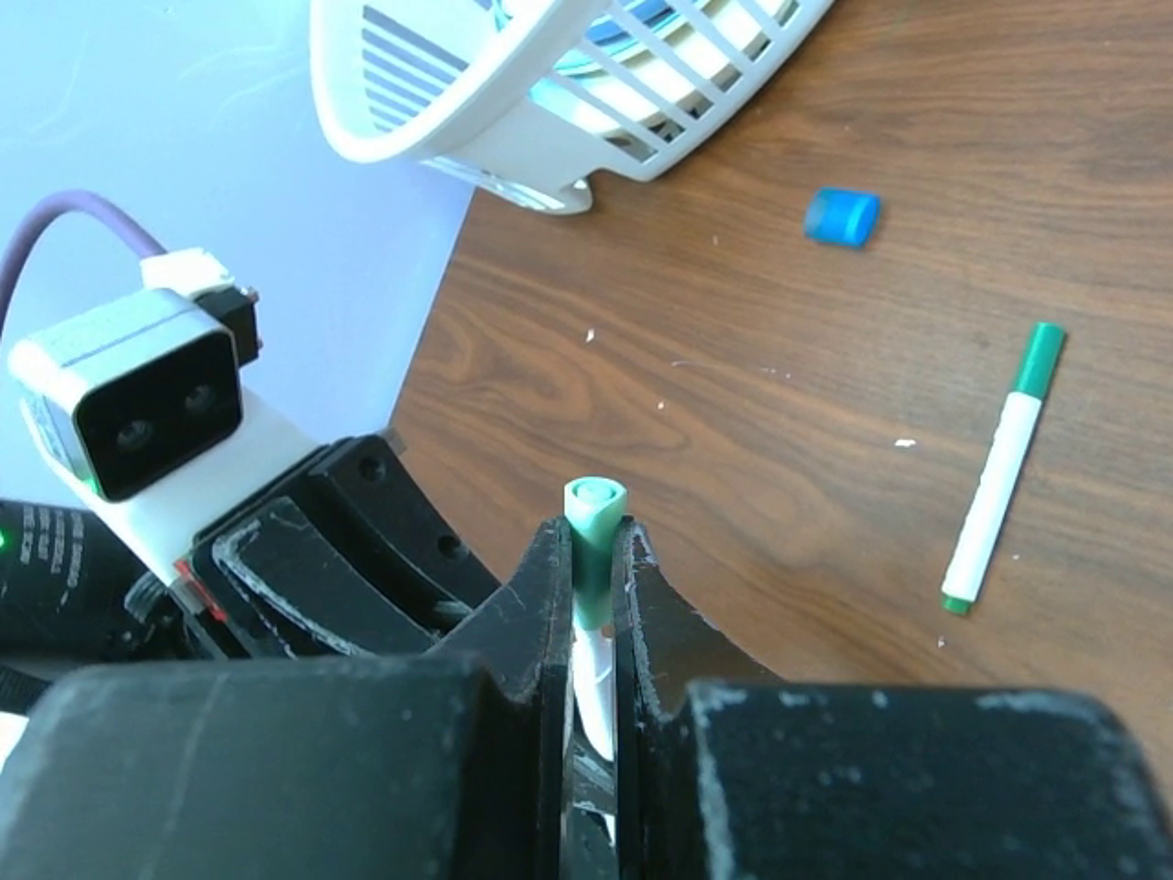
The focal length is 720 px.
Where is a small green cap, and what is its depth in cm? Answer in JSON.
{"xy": [1045, 347], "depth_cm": 28.5}
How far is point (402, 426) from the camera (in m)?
0.651
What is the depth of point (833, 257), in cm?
37.0
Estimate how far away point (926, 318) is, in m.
0.330
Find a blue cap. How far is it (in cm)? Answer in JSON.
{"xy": [840, 215], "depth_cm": 35.4}
